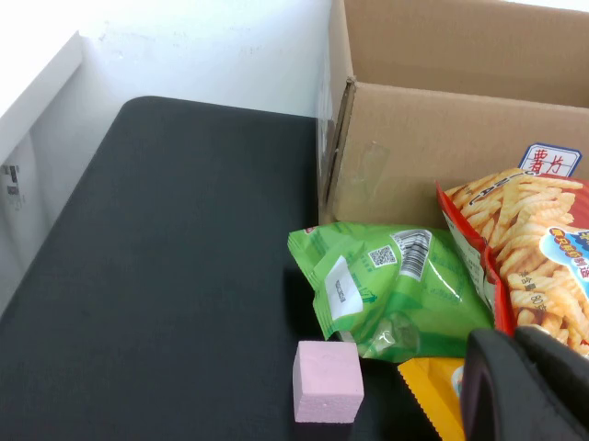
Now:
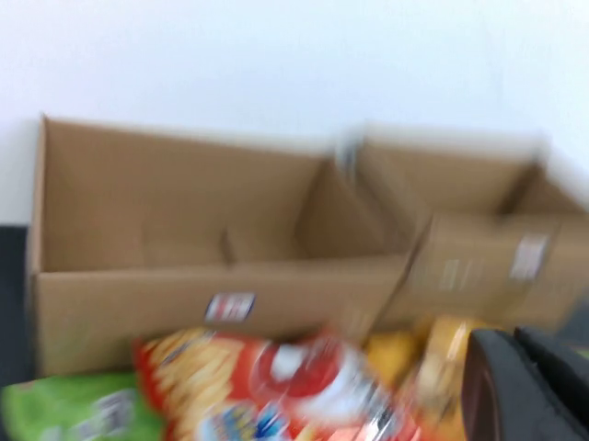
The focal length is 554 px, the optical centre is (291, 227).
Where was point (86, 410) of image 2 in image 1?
[380, 239]
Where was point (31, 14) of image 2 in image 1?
out of view
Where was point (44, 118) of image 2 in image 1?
out of view
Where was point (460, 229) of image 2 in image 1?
out of view
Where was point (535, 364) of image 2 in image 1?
on the gripper
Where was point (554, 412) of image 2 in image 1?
on the gripper
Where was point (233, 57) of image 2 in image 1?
out of view
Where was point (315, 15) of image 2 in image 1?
out of view
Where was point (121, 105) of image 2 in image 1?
out of view
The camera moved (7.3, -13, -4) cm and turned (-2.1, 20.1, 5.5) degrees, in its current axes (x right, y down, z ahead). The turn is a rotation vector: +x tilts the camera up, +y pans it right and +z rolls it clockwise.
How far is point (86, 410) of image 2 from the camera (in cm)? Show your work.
In image 1: (380, 239)
Lens distortion: small
Without the rotation = (380, 239) rotated by (2.1, -20.1, -5.5) degrees = (184, 219)
Shift in y = 219 − 410 = -191 px
Pixels from centre = 219 − 227 = -8 px
Depth = (focal length × move down − pixels from centre × move ahead) ÷ shift = (554 × (-13) − (-8) × (-4)) ÷ (-191) = (-7202 − 32) ÷ (-191) = -7234 ÷ (-191) = 37.9 cm
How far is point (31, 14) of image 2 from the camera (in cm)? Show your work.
In image 1: out of view, so can't triangulate
Depth ≈ 48.5 cm
